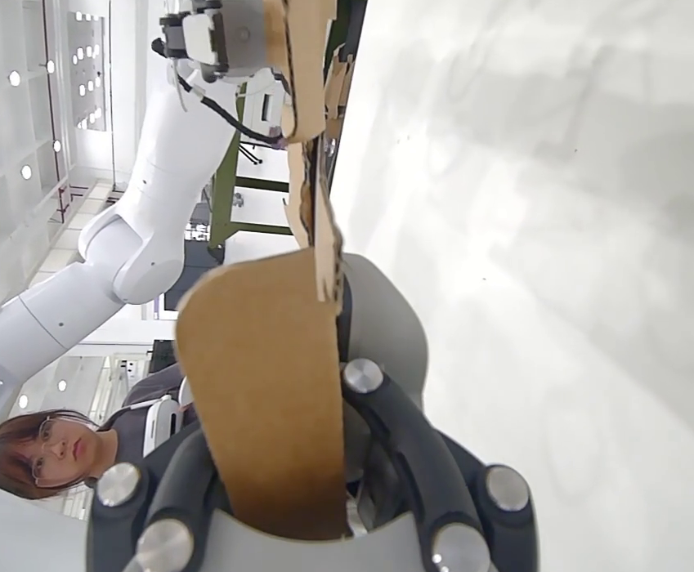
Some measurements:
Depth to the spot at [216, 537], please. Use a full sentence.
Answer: The spot at [216, 537] appears at a camera distance of 61 mm.
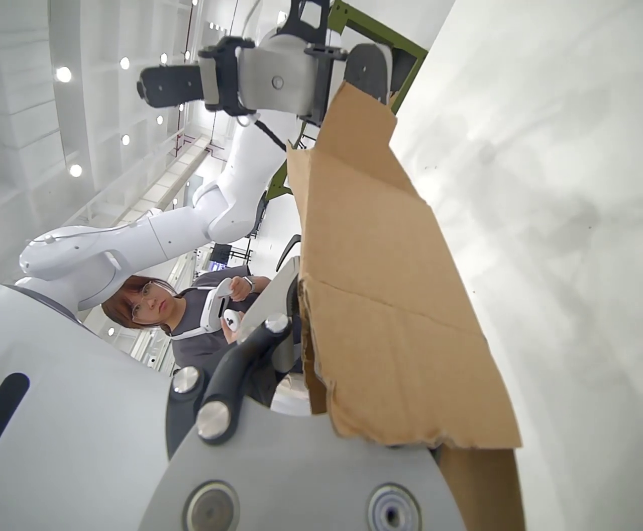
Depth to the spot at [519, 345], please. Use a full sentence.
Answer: The spot at [519, 345] appears at a camera distance of 204 mm.
